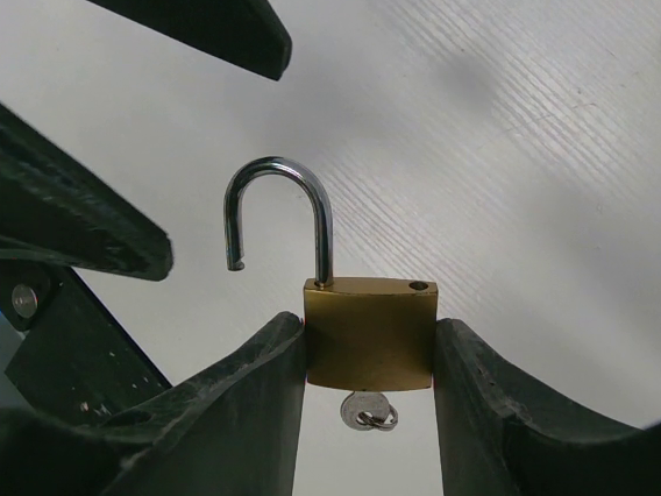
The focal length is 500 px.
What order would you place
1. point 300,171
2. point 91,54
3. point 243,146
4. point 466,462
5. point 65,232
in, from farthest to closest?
point 91,54 > point 243,146 > point 300,171 > point 65,232 > point 466,462

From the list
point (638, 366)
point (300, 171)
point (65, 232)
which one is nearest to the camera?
point (65, 232)

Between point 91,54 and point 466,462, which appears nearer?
point 466,462

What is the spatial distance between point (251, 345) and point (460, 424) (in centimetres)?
4.7

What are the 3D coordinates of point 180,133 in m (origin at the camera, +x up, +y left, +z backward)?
(0.085, 0.110, -0.387)

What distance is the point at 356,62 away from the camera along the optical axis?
32.2 centimetres

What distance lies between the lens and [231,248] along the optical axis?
14.6 centimetres

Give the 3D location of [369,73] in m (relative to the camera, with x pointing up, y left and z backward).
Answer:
(0.111, -0.026, -0.320)

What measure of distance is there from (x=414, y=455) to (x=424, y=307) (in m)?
0.247

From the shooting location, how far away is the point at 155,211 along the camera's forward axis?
410mm

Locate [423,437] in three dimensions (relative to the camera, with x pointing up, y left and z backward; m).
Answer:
(-0.131, -0.064, -0.340)

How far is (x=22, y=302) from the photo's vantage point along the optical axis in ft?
1.518

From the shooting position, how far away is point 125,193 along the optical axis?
420mm

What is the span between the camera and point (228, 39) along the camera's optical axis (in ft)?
0.512

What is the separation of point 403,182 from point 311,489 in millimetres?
246

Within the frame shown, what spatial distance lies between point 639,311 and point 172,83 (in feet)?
1.154

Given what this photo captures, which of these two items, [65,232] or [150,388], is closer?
[65,232]

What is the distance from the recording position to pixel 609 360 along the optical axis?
0.282 metres

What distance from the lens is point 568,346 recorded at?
29.1 centimetres

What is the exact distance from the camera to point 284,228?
362mm

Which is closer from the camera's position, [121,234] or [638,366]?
[121,234]

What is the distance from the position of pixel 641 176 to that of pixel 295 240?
0.222m

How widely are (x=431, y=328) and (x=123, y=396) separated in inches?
14.94
